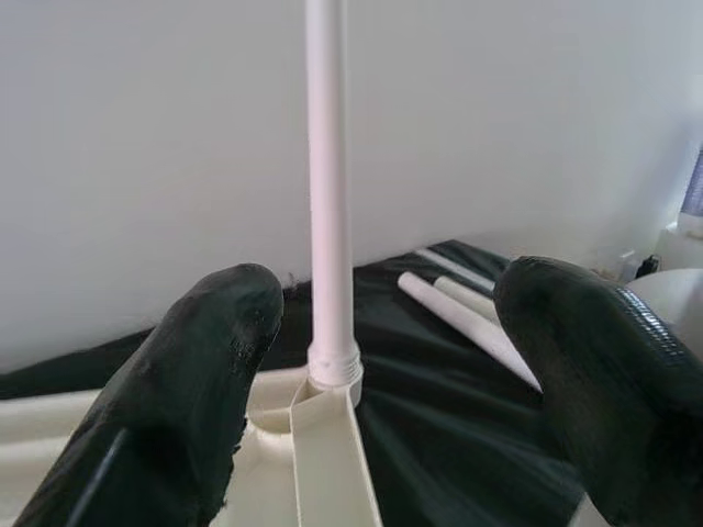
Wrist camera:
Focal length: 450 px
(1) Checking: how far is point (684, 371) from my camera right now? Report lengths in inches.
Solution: 2.3in
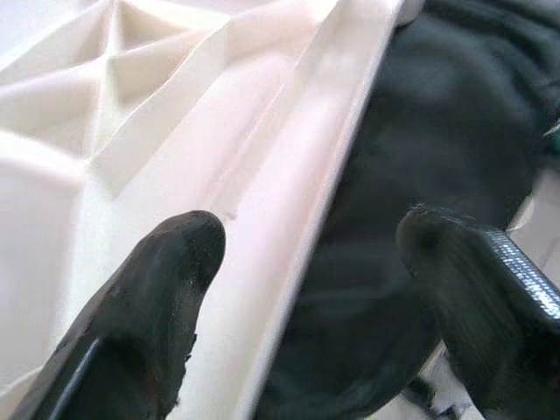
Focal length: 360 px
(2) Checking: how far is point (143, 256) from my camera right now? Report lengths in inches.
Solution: 2.7in
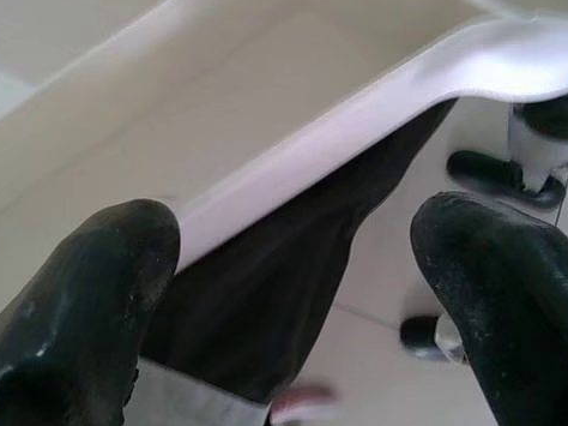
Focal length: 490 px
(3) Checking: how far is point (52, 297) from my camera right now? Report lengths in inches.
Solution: 2.4in
